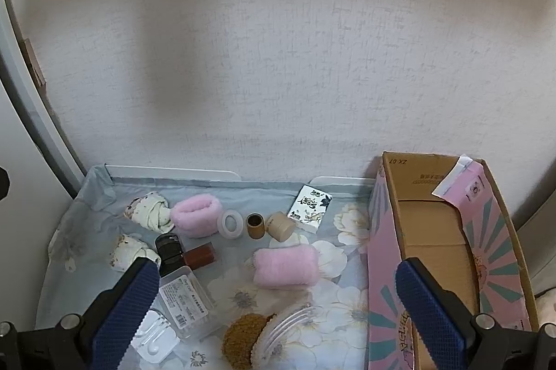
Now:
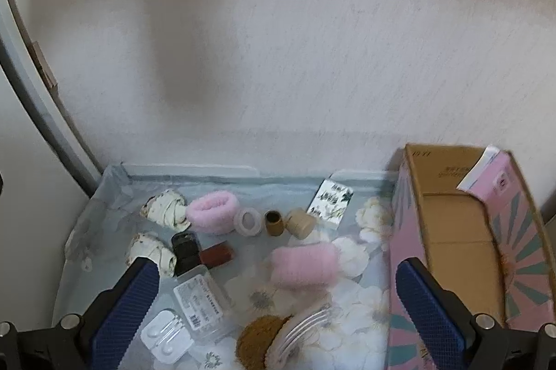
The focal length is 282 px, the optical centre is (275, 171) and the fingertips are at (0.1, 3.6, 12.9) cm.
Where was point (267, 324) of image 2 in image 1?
[251, 321]
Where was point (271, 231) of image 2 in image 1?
[252, 234]
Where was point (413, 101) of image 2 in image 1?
[391, 112]
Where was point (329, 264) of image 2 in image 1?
[310, 265]
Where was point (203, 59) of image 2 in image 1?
[193, 65]
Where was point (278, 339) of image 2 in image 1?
[262, 336]
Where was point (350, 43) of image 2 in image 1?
[335, 57]
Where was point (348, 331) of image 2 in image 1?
[328, 329]
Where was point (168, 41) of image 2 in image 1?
[161, 45]
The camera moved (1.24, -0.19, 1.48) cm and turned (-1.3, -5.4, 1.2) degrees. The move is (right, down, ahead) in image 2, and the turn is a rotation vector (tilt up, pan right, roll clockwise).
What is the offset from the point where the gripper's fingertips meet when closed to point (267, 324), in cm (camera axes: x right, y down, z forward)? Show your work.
Match in image 1: (251, 321)
Lens distortion: too large to triangulate
Depth ≈ 25.4 cm
Right of the camera ≈ -0.8 cm
Down from the camera ≈ 15.3 cm
Offset = (right, down, depth) − fingertips = (-0.8, 15.3, 25.4) − (0.1, 3.6, 12.9) = (-0.9, 11.7, 12.5) cm
Would the fingertips close on that exact spot? no
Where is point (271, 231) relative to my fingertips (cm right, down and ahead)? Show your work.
Match in image 1: (252, 234)
Lens distortion: small
Corrected for the turn = (252, 234) rotated by (1.3, 5.4, -1.2) degrees = (280, 227)
Disparity in x = 280 − 271 = 9 px, too small to triangulate
Depth ≈ 36.2 cm
Right of the camera = (x − centre x) × depth ÷ focal length = (271 − 275) × 36.2 ÷ 282 = -0.5 cm
Down from the camera = (y − centre y) × depth ÷ focal length = (231 − 171) × 36.2 ÷ 282 = 7.7 cm
Offset = (right, down, depth) − fingertips = (-0.5, 7.7, 36.2) − (0.1, 3.6, 12.9) = (-0.6, 4.1, 23.3) cm
Would the fingertips close on that exact spot? no
